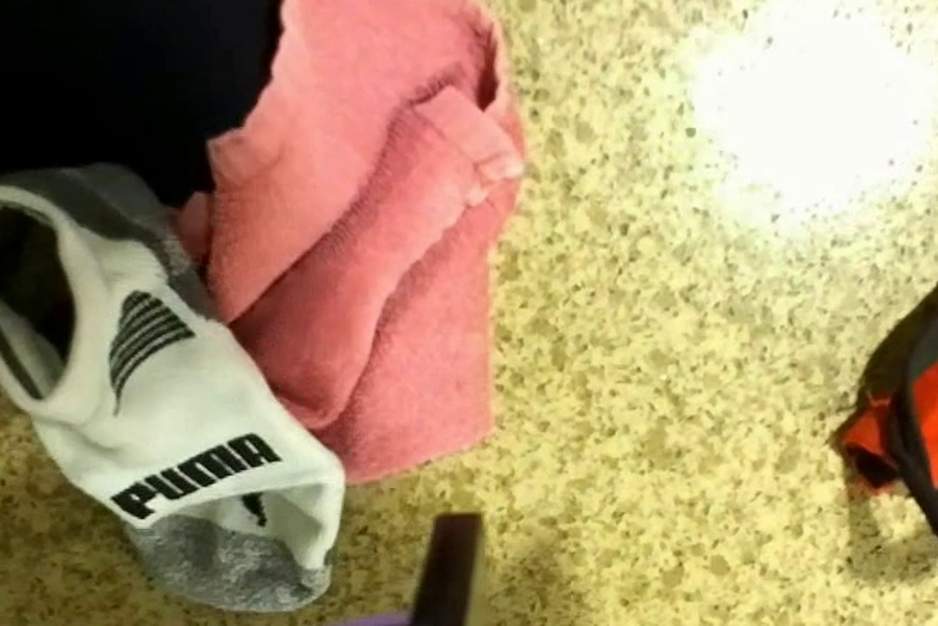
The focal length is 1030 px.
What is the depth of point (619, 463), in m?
0.393
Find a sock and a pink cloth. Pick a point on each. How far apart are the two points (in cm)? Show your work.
Sock: at (168, 431), depth ≈ 31.4 cm
Pink cloth: at (367, 166), depth ≈ 32.5 cm
Gap across the image ≈ 10.2 cm
Depth gap = 32.5 - 31.4 = 1.1 cm
Straight-line distance = √(gap across the image² + depth gap²) = √(10.2² + 1.1²) = 10.3 cm
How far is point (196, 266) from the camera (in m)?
0.309
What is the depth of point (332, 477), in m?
0.354
